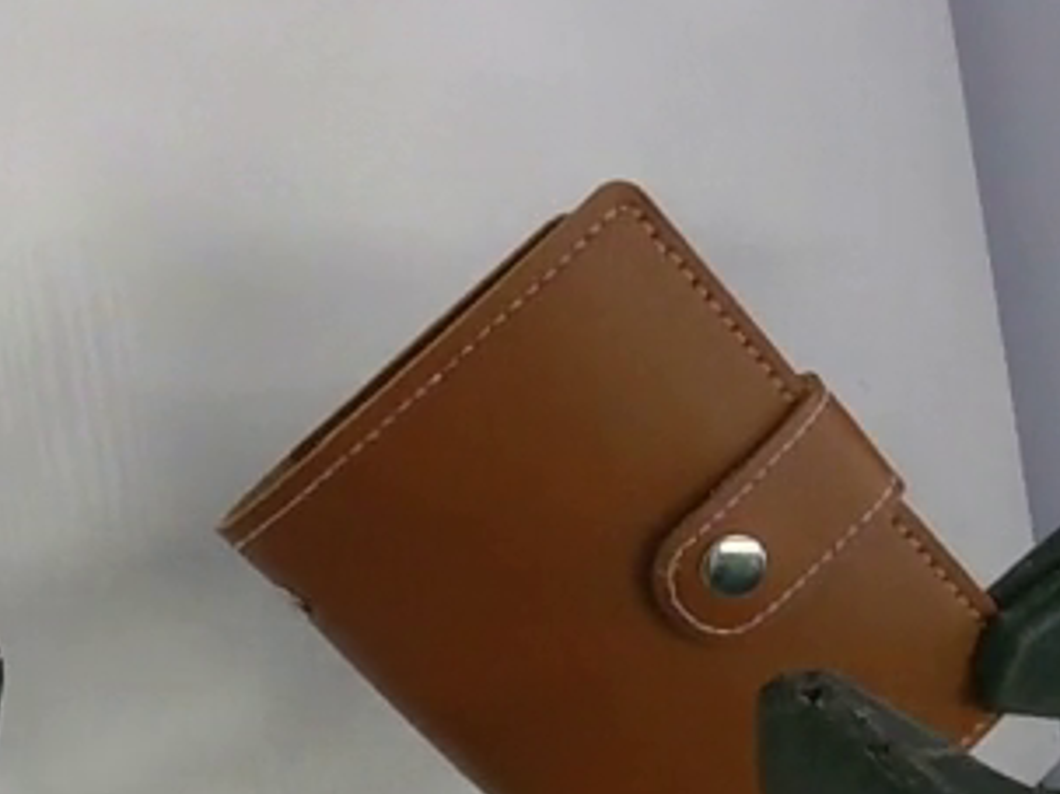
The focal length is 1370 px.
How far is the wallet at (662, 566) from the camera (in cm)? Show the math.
Physical span ~ 7.5 cm
Opposite edges: (454, 764), (838, 401)
Span in the image = sqrt((838 - 454)**2 + (764 - 401)**2) = 528 px
Depth = focal length * physical span / span in the image = 1370 * 7.5 / 528 = 19.5 cm
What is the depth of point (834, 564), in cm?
19.7
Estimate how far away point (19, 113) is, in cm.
25.8
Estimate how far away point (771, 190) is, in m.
0.52
